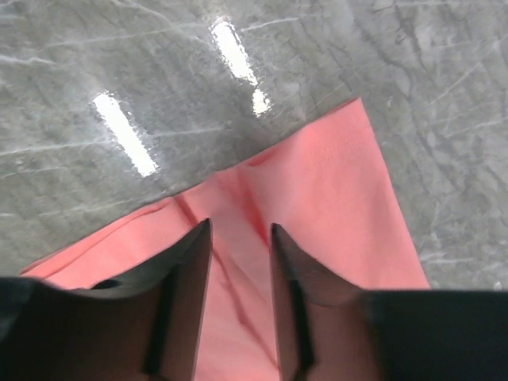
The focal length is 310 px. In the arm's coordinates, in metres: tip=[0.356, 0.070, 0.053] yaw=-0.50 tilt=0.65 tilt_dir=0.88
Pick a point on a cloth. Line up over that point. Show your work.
Cloth: pixel (320, 184)
Going straight down, the gripper lands at: (234, 206)
Offset right in the image ≈ 0.051 m
Offset up in the image ≈ 0.013 m
Image right, in the arm's axes = (cos(yaw), sin(yaw)) = (cos(-0.50), sin(-0.50)) = (0.878, -0.479)
Image up, in the arm's axes = (-sin(yaw), cos(yaw)) = (0.479, 0.878)
Move = offset right × image right + offset up × image up = 0.051 × (0.878, -0.479) + 0.013 × (0.479, 0.878) = (0.051, -0.013) m
Target = tip + move = (0.356, 0.070) + (0.051, -0.013) = (0.407, 0.057) m
Distance to move = √(0.051² + (-0.013)²) = 0.053 m
Lined up before moving (within 0.02 m)? 0.053 ≥ 0.02, so no
